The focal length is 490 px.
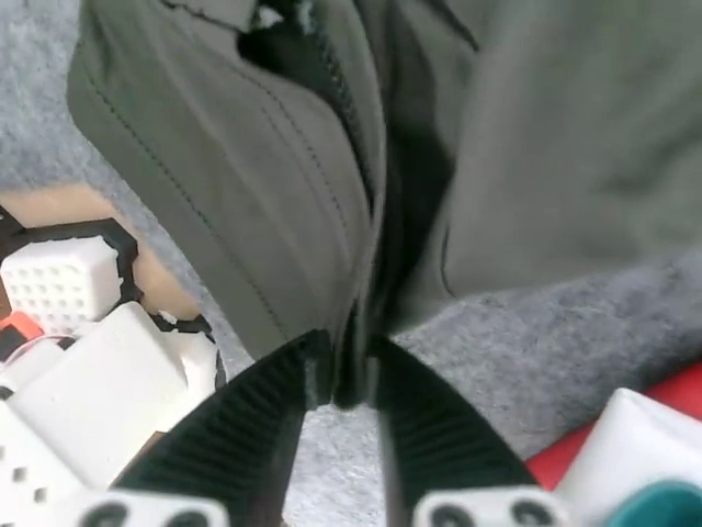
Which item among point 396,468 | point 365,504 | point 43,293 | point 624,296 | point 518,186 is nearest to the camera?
point 396,468

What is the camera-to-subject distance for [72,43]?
0.151 meters

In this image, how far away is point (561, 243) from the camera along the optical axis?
11.3cm

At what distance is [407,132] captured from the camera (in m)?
0.113

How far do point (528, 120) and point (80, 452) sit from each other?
0.148m

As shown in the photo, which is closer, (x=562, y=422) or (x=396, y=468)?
(x=396, y=468)

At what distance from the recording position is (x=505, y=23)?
0.309 feet

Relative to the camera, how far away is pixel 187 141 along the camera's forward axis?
14.0cm

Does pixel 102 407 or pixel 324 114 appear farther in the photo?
pixel 102 407

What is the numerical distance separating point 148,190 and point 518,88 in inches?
4.64

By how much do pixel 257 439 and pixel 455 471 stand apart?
3.7 cm

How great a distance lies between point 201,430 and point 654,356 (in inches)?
4.69

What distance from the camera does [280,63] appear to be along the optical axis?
112 millimetres

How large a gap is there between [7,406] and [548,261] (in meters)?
0.142

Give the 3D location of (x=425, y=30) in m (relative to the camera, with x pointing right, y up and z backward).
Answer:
(0.013, 0.048, -0.102)

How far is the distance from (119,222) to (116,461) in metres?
0.089

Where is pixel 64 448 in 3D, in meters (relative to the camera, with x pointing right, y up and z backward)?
(-0.083, -0.052, -0.139)

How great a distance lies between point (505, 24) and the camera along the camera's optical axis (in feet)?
0.309

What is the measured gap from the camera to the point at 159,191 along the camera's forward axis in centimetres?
15.8

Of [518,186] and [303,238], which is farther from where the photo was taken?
[303,238]

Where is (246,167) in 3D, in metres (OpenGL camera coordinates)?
(-0.031, 0.026, -0.135)

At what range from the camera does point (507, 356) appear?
0.156 metres

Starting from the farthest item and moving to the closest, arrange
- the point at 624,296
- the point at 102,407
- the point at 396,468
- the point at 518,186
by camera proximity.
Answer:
the point at 102,407
the point at 624,296
the point at 518,186
the point at 396,468
